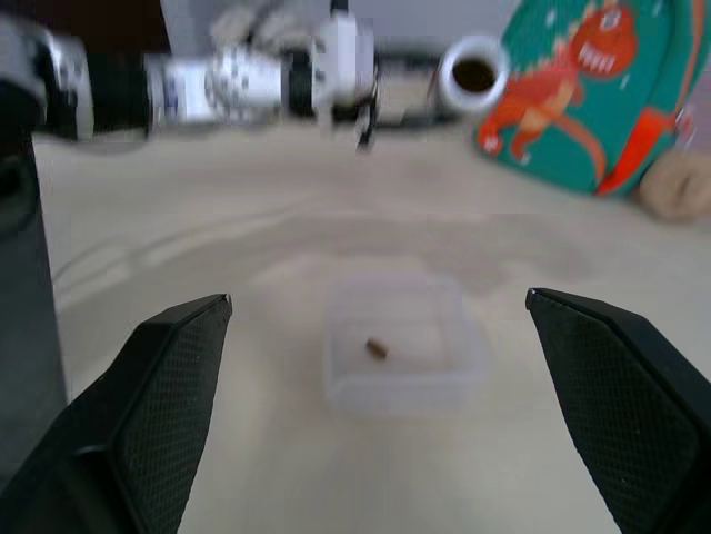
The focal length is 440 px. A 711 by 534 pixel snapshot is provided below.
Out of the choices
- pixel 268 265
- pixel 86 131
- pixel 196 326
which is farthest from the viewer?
pixel 268 265

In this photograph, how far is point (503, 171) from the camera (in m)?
0.61

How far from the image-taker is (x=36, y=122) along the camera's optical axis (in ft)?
0.97

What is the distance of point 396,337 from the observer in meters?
0.37

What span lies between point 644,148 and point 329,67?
0.41 metres

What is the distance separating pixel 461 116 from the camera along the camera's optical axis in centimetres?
34.2

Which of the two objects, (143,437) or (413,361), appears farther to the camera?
(413,361)

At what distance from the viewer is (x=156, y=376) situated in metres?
0.07

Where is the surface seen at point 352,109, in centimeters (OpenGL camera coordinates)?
(0.3, 12.7, -35.3)

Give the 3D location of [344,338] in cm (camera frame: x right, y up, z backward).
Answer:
(-0.3, -5.9, -36.3)

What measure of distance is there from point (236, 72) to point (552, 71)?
42.0 centimetres

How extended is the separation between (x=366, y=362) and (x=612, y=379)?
11.06 inches

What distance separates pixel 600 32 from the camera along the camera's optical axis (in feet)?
1.69

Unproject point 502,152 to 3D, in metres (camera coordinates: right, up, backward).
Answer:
(0.212, 0.158, -0.606)

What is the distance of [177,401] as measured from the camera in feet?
0.23

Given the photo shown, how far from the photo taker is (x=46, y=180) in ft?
1.77

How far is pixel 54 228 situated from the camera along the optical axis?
18.43 inches

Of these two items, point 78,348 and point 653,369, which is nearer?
point 653,369

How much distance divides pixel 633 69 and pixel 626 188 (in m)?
0.14

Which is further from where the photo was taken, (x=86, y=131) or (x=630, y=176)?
(x=630, y=176)

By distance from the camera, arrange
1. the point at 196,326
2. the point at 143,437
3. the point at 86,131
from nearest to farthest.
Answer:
the point at 143,437 → the point at 196,326 → the point at 86,131

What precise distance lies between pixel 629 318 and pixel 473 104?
0.29 meters

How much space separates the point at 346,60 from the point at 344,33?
0.059 feet
